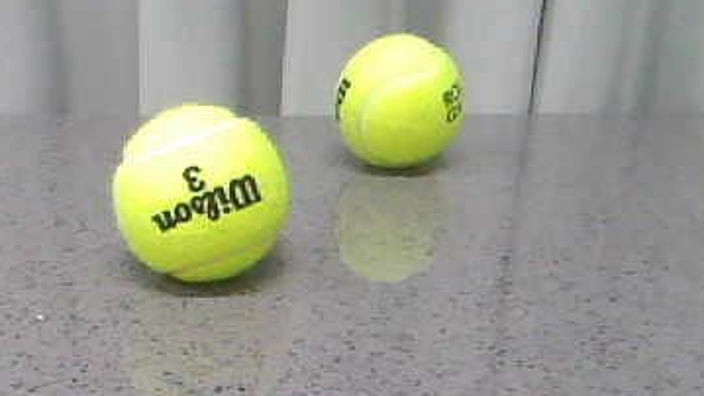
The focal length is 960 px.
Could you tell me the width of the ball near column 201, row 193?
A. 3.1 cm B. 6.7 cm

B

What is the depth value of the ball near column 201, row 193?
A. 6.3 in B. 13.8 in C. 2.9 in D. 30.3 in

B

